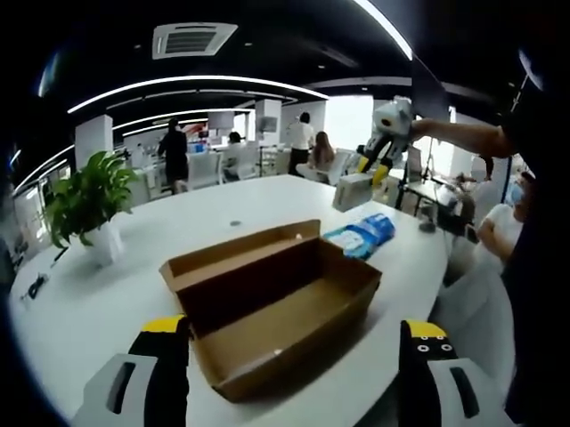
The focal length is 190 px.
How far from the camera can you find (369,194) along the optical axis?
38.1 centimetres

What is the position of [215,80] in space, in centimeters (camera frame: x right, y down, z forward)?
(-198.7, -385.2, 326.3)

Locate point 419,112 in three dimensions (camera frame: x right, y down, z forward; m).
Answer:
(0.611, -0.592, 0.630)

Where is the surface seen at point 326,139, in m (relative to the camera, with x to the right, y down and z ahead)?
(0.458, -1.356, 2.457)

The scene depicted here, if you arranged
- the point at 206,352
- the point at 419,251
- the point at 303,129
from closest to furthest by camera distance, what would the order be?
the point at 206,352 < the point at 419,251 < the point at 303,129

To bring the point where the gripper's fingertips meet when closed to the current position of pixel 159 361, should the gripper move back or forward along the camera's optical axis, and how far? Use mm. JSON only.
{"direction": "back", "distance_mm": 76}

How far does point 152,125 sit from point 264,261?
734.8 cm

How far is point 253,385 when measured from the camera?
17.3 cm

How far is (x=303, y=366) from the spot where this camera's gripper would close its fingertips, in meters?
0.179

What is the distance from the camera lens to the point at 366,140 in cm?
418.0

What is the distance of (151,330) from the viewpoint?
68mm

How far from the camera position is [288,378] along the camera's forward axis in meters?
0.208

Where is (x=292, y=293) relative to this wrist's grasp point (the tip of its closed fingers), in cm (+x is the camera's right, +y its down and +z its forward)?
(-0.2, 6.9, 23.8)

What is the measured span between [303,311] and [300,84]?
5265mm

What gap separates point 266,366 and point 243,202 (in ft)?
2.414

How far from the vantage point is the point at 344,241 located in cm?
48.3

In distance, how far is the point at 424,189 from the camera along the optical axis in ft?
3.134

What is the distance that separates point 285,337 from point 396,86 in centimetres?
502.0

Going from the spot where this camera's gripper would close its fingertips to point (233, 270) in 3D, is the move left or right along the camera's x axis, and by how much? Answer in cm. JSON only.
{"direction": "left", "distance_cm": 9.4}

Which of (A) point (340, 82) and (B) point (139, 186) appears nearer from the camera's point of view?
(B) point (139, 186)

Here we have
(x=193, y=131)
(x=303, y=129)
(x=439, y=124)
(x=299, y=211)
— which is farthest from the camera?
(x=193, y=131)

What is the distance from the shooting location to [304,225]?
0.437m

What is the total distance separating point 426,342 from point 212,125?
11.319 ft

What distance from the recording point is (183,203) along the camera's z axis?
79.8cm

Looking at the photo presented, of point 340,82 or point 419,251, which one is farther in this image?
point 340,82

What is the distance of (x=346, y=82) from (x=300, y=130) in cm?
195.3
